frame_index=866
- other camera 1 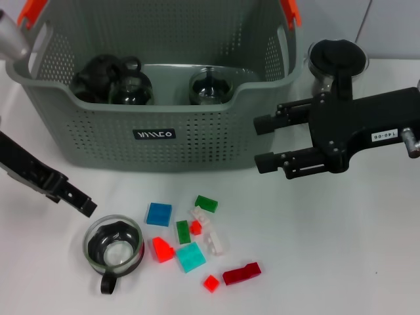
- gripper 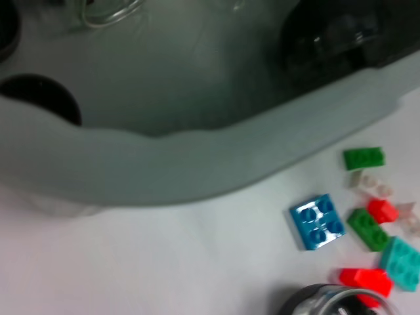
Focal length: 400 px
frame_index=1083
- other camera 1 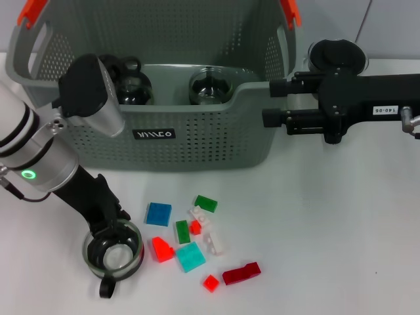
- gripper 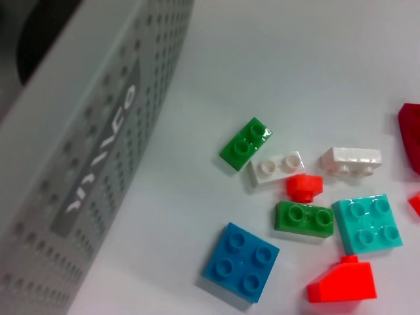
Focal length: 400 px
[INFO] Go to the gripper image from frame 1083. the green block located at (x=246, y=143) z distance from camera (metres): 0.233
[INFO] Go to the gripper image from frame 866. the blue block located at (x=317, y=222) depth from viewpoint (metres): 0.279
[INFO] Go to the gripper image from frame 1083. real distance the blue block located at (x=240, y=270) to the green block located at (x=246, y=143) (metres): 0.072
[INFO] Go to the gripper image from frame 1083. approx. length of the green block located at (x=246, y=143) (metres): 0.032
